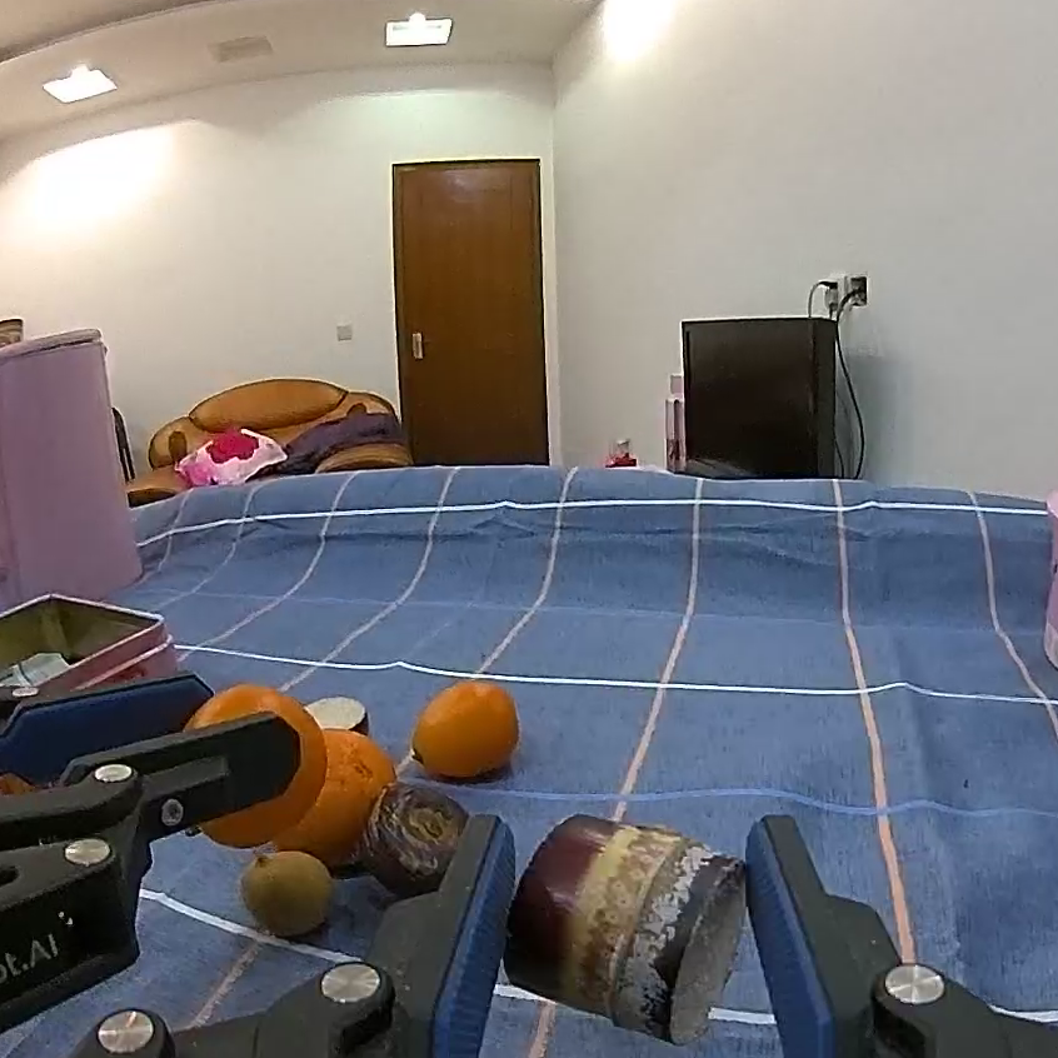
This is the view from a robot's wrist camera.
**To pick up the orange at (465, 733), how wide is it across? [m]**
0.038 metres

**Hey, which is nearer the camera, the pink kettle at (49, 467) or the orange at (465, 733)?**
The orange

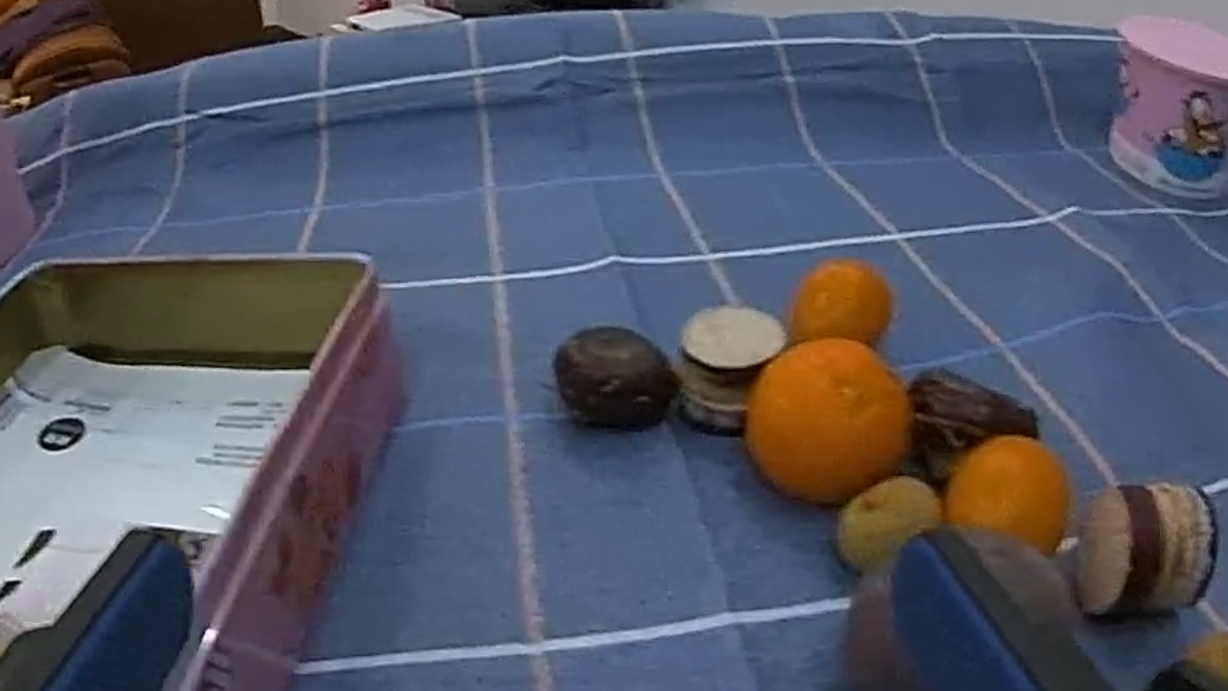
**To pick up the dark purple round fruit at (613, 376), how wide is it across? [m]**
0.037 metres

